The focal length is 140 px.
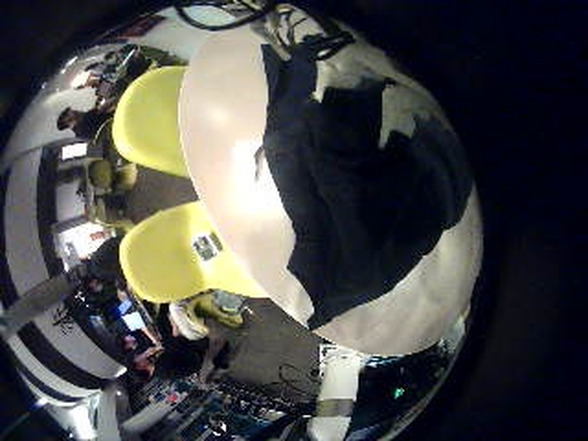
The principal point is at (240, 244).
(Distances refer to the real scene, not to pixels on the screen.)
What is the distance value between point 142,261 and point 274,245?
0.631 metres

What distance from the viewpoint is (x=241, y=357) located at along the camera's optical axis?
6.003 ft

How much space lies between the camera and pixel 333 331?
0.169m

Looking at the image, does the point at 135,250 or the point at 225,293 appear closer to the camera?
the point at 135,250

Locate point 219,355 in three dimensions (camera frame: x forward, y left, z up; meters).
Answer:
(1.054, 0.181, -1.032)

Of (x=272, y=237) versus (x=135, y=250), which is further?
(x=135, y=250)

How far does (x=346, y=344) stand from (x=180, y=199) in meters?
1.638

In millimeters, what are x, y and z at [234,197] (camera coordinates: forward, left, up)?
(190, 7, 67)

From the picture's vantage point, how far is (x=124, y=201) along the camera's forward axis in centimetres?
236.9

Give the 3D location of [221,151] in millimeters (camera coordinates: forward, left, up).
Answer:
(176, 26, 136)

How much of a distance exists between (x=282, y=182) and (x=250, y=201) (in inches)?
2.15

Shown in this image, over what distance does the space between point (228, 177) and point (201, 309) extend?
1.437 metres

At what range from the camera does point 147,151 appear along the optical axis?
0.909 feet

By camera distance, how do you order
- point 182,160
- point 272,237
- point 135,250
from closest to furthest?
point 272,237, point 182,160, point 135,250

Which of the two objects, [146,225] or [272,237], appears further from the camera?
[146,225]

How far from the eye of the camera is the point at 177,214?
2.070 ft

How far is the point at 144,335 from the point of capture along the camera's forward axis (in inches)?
55.25

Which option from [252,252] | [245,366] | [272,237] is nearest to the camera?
[272,237]

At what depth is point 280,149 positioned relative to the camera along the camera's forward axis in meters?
0.124

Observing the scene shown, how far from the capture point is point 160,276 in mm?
622

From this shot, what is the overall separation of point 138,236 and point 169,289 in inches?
11.94

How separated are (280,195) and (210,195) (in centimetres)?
11.6

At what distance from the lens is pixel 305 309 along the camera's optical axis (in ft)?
0.606
